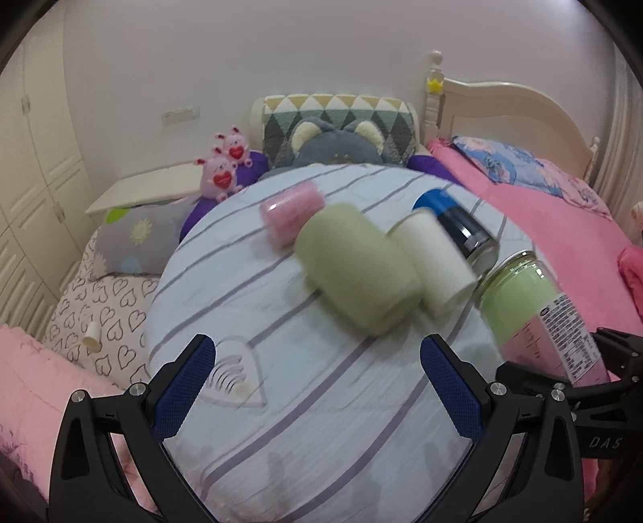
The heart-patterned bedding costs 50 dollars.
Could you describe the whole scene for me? Several cylindrical items, including cups and a can, sit on a pale striped fabric surface in front of a robot gripper. Behind them are beds with patterned pillows and plush toys, and cream cupboards stand along the left wall.
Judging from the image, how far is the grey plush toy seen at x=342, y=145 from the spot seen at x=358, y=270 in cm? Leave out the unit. 79.0
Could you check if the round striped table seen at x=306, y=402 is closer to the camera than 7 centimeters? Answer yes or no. No.
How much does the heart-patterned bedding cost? 50 dollars
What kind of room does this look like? It looks like a bedroom, with a headboard, pillows and soft toys in view.
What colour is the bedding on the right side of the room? The bedding on the right is mostly pink.
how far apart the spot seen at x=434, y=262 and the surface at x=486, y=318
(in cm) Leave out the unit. 7.2
